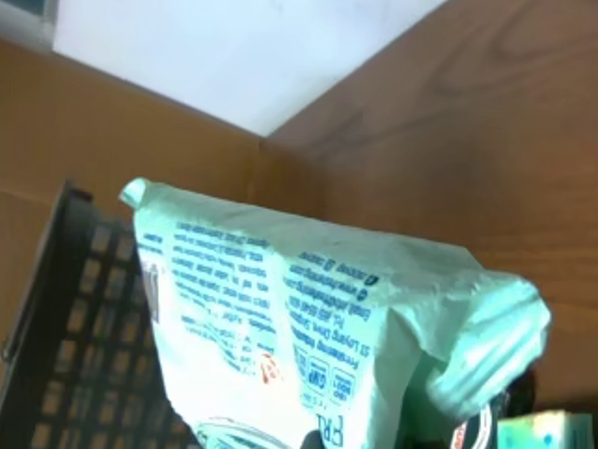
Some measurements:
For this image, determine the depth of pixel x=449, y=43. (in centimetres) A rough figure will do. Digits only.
59
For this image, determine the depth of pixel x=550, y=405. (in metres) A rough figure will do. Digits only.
0.34
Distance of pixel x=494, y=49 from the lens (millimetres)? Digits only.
517
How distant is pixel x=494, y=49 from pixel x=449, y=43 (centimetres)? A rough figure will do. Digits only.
8
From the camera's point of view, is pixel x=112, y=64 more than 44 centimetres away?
yes
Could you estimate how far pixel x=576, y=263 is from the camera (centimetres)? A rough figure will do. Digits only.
36
